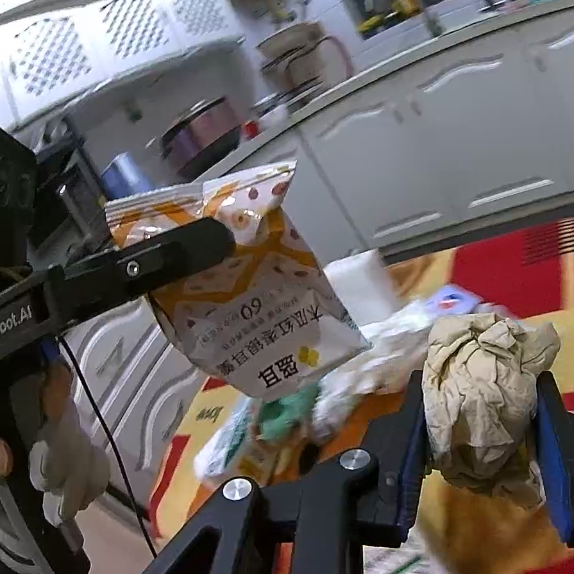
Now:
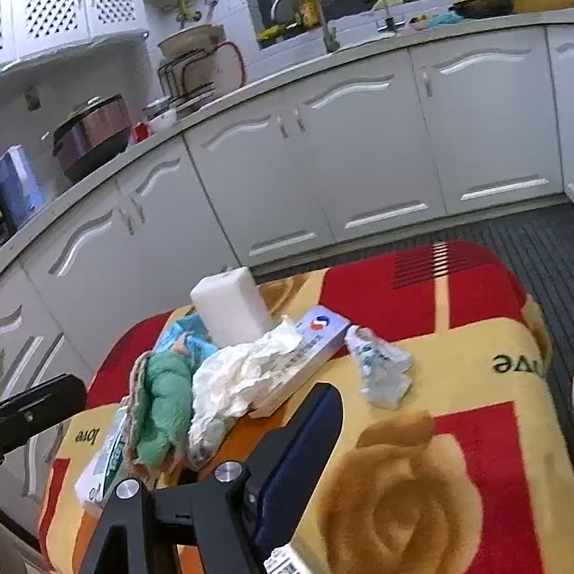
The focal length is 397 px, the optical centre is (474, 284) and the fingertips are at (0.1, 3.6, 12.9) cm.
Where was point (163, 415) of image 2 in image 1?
[289, 394]
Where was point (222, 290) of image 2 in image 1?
[350, 273]
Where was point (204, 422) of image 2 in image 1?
[331, 400]
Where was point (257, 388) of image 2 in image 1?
[386, 366]
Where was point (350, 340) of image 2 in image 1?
[481, 318]
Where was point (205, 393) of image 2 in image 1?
[333, 371]
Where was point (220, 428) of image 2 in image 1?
[347, 405]
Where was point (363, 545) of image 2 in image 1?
[481, 519]
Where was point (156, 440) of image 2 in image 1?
[281, 417]
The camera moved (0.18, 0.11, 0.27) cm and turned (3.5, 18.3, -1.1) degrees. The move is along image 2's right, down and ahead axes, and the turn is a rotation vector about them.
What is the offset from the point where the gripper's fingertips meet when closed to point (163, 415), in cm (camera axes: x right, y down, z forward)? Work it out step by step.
Same point in image 1: (289, 394)
Lens distortion: too large to triangulate
Depth by eye: about 22.3 cm
Right of the camera: about -23.9 cm
Down from the camera: about 10.2 cm
Offset = (right, down, depth) - fingertips = (-23.9, 10.2, 22.3) - (0.1, 3.6, 12.9) = (-24.0, 6.6, 9.4) cm
If I closed now, would that point be between the fingertips? no
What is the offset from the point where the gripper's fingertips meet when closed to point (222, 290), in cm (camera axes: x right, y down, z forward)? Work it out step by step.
Same point in image 1: (350, 273)
Lens distortion: too large to triangulate
Depth by eye: about 28.0 cm
Right of the camera: about -20.8 cm
Down from the camera: about 0.6 cm
Offset = (right, down, depth) - fingertips = (-20.8, 0.6, 28.0) - (0.1, 3.6, 12.9) = (-20.9, -3.0, 15.1) cm
If I closed now, would that point be between the fingertips? no
